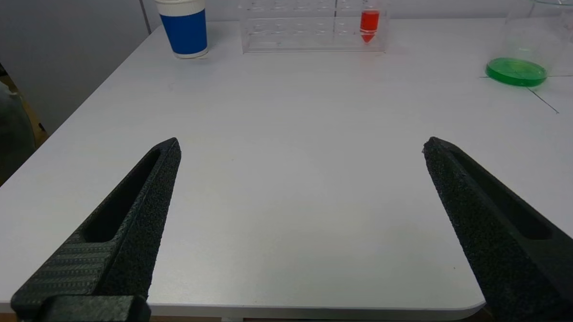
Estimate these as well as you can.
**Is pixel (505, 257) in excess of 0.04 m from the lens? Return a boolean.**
True

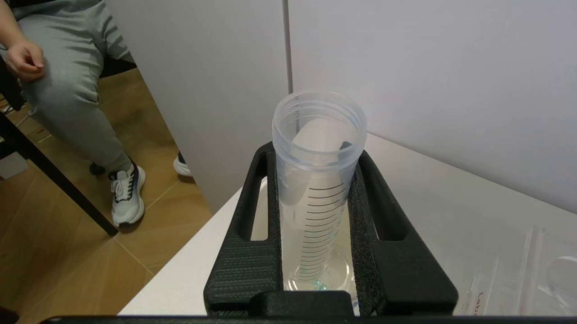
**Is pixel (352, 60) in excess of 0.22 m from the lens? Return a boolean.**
True

